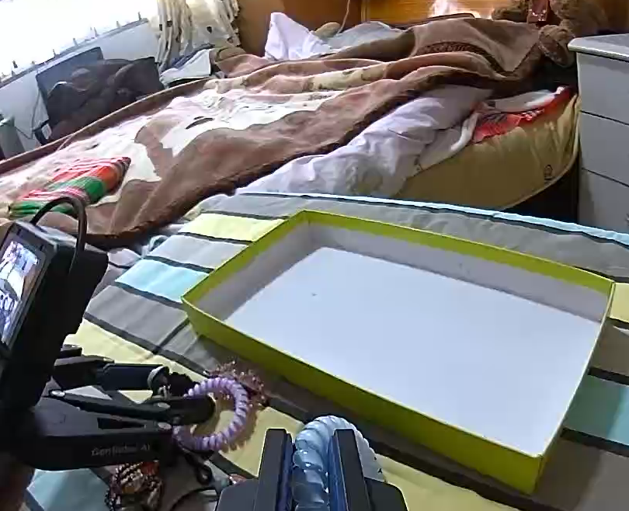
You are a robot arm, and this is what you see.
**Report the depth value at the point located at <425, 335>. (in m) Number only.**
0.308

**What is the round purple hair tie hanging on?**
Not a flat tie; it's a coiled one, on a black gripper.

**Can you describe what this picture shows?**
Black grippers hold coiled hair ties near an open, shallow box on a cloth-covered surface, with an unmade bed behind.

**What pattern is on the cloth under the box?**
Multicoloured stripes

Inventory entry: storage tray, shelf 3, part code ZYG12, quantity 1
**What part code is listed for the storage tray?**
The part code listed is ZYG12.

